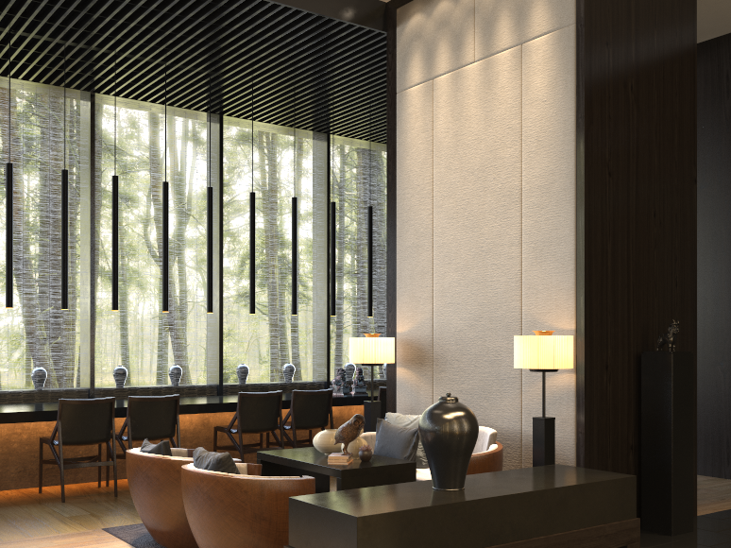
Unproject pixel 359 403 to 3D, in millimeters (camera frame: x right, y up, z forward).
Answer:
(-66, -1398, 8922)

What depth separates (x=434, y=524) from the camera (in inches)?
149

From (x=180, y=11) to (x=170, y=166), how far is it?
1701 centimetres

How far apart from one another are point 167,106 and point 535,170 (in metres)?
5.12

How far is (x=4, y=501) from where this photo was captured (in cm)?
660

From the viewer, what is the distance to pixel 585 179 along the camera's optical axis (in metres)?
5.49

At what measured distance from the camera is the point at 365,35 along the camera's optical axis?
293 inches

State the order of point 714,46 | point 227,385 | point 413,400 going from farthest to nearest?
point 227,385 → point 714,46 → point 413,400

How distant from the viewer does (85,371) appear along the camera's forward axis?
29.2 feet

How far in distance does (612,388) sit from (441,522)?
220cm

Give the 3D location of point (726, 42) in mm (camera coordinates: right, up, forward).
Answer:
(3396, 2168, 8073)

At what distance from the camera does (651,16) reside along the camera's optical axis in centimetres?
600

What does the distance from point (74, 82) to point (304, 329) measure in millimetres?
3851

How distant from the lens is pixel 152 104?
9469mm

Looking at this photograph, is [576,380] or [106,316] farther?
[106,316]

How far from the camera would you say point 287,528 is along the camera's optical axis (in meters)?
4.25

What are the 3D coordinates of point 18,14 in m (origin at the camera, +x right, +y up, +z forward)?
(-2.81, 2.09, 6.95)

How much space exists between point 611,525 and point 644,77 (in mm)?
3146

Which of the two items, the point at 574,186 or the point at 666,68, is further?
the point at 666,68

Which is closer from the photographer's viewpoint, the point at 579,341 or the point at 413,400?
the point at 579,341

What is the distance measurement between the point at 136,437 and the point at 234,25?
141 inches

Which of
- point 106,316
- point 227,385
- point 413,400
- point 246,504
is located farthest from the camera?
point 227,385

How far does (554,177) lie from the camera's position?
18.8 ft
